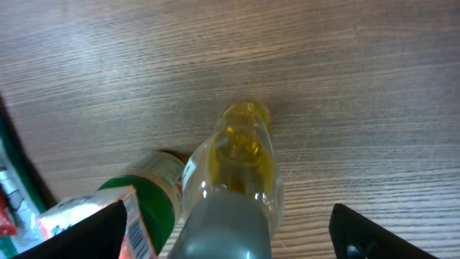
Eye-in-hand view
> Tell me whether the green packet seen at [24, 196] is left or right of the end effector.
left
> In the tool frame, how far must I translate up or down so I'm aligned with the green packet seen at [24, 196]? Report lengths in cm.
10 down
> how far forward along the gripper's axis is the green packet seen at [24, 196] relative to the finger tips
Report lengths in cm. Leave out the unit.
12
